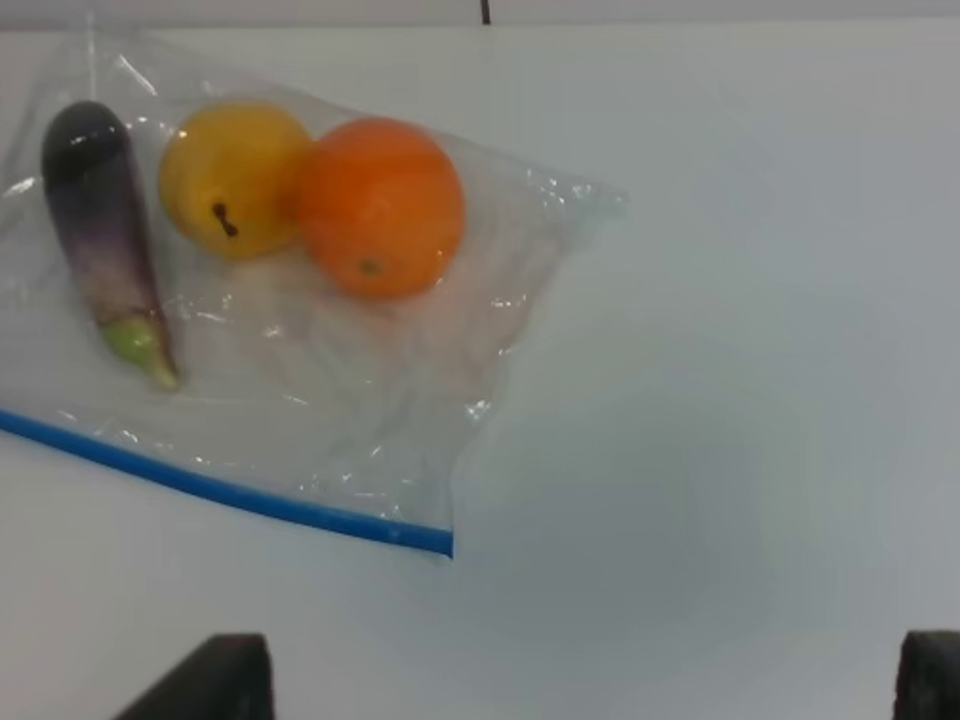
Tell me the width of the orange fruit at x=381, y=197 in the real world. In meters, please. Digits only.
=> 0.072
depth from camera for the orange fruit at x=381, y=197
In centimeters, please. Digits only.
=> 49.1
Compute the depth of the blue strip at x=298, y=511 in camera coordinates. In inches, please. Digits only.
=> 18.1
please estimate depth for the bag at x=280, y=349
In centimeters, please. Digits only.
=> 52.1
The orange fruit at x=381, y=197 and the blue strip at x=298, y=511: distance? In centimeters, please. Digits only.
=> 13.7
